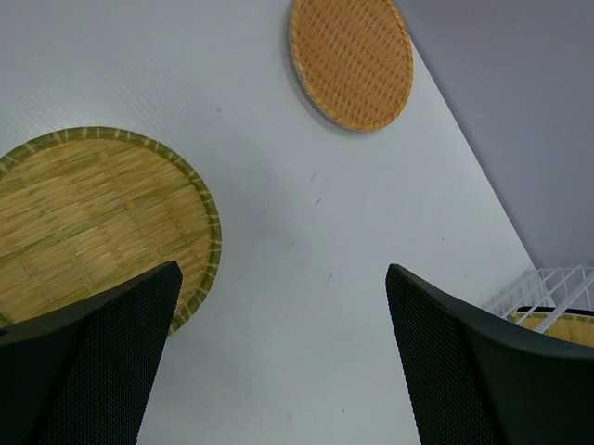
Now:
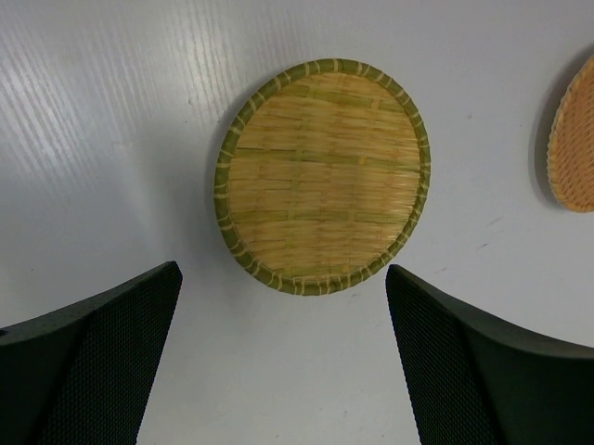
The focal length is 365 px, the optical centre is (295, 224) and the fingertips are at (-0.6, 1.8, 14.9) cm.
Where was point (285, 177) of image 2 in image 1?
[60, 261]
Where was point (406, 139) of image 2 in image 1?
[158, 164]
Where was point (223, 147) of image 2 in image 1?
out of view
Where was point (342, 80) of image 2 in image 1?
[51, 154]
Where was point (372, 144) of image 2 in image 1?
[129, 186]
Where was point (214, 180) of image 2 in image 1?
out of view
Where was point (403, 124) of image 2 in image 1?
[144, 155]
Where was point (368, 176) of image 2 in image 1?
[147, 213]
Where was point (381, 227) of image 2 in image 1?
[191, 247]
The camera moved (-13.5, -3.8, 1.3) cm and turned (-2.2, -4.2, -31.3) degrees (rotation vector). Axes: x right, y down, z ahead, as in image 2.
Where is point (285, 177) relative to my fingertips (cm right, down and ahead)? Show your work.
Match in image 1: (60, 261)
Lens distortion: small
Without the rotation = (60, 261) rotated by (2.2, 4.2, 31.3) degrees = (112, 131)
Parallax in x = 112 - 285 = -173 px
Pixels from centre = 112 - 295 = -183 px
Depth = (focal length × move right - pixels from centre × move ahead) / parallax = (365 × (-13.5) - (-183) × 1.3) / (-173) = (-4927.5 - (-237.9)) / (-173) = -4689.6 / (-173) = 27.1 cm
Right of the camera = (x - centre x) × depth / focal length = (285 - 295) × 27.1 / 365 = -0.7 cm
Down from the camera = (y - centre y) × depth / focal length = (177 - 224) × 27.1 / 365 = -3.5 cm
Offset = (right, down, depth) - fingertips = (-0.7, -3.5, 27.1) - (-0.6, 1.8, 14.9) = (-0.1, -5.3, 12.2) cm
Between the fingers? no
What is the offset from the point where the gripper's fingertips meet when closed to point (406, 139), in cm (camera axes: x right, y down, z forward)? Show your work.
Match in image 1: (158, 164)
Lens distortion: small
Without the rotation = (158, 164) rotated by (2.2, 4.2, 31.3) degrees = (239, 97)
Parallax in x = 239 - 406 = -167 px
Pixels from centre = 239 - 295 = -56 px
Depth = (focal length × move right - pixels from centre × move ahead) / parallax = (365 × (-13.5) - (-56) × 1.3) / (-167) = (-4927.5 - (-72.8)) / (-167) = -4854.7 / (-167) = 29.1 cm
Right of the camera = (x - centre x) × depth / focal length = (406 - 295) × 29.1 / 365 = 8.8 cm
Down from the camera = (y - centre y) × depth / focal length = (139 - 224) × 29.1 / 365 = -6.8 cm
Offset = (right, down, depth) - fingertips = (8.8, -6.8, 29.1) - (-0.6, 1.8, 14.9) = (9.4, -8.6, 14.2) cm
Between the fingers? no
